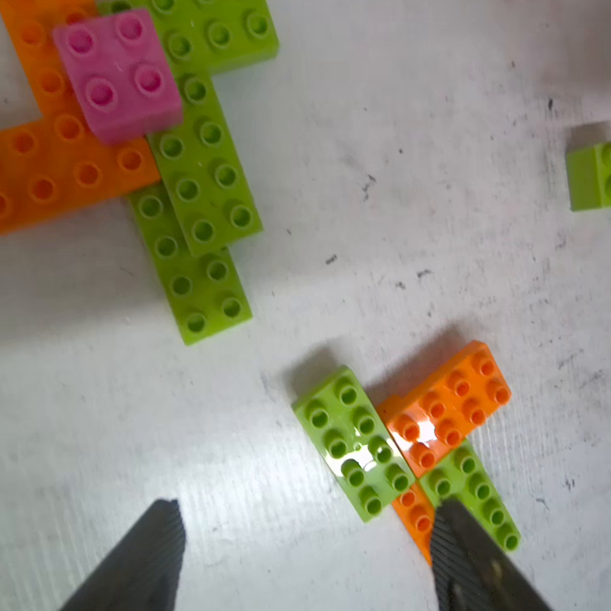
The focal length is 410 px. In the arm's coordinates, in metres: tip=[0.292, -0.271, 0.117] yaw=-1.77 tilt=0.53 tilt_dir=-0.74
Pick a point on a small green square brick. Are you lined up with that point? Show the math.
Small green square brick: at (340, 421)
Where the gripper would land: (244, 400)
Error right in the picture ≈ 0.040 m
Error up in the picture ≈ -0.008 m
Picture right, in the arm's axes = (cos(yaw), sin(yaw)) = (cos(-1.77), sin(-1.77)) = (-0.198, -0.980)
Picture up, in the arm's axes = (-sin(yaw), cos(yaw)) = (0.980, -0.198)
Move = error right × picture right + error up × picture up = 0.040 × (-0.198, -0.980) + (-0.008) × (0.980, -0.198) = (-0.016, -0.038) m
Goal = tip + move = (0.292, -0.271) + (-0.016, -0.038) = (0.276, -0.309) m
Length of the move = √((-0.016)² + (-0.038)²) = 0.041 m
Lined up (within 0.02 m)? 0.041 ≥ 0.02, so no
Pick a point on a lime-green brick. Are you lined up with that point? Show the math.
Lime-green brick: at (202, 284)
Where the gripper would land: (244, 400)
Error right in the picture ≈ -0.020 m
Error up in the picture ≈ 0.051 m
Picture right, in the arm's axes = (cos(yaw), sin(yaw)) = (cos(-1.77), sin(-1.77)) = (-0.198, -0.980)
Picture up, in the arm's axes = (-sin(yaw), cos(yaw)) = (0.980, -0.198)
Move = error right × picture right + error up × picture up = -0.020 × (-0.198, -0.980) + 0.051 × (0.980, -0.198) = (0.054, 0.010) m
Goal = tip + move = (0.292, -0.271) + (0.054, 0.010) = (0.346, -0.261) m
Length of the move = √(0.054² + 0.010²) = 0.055 m
Lined up (within 0.02 m)? 0.055 ≥ 0.02, so no
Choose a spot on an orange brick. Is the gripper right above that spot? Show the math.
Orange brick: at (39, 170)
Where the gripper would land: (244, 400)
Error right in the picture ≈ -0.076 m
Error up in the picture ≈ 0.091 m
Picture right, in the arm's axes = (cos(yaw), sin(yaw)) = (cos(-1.77), sin(-1.77)) = (-0.198, -0.980)
Picture up, in the arm's axes = (-sin(yaw), cos(yaw)) = (0.980, -0.198)
Move = error right × picture right + error up × picture up = -0.076 × (-0.198, -0.980) + 0.091 × (0.980, -0.198) = (0.104, 0.056) m
Goal = tip + move = (0.292, -0.271) + (0.104, 0.056) = (0.396, -0.215) m
Length of the move = √(0.104² + 0.056²) = 0.118 m
Lined up (within 0.02 m)? 0.118 ≥ 0.02, so no
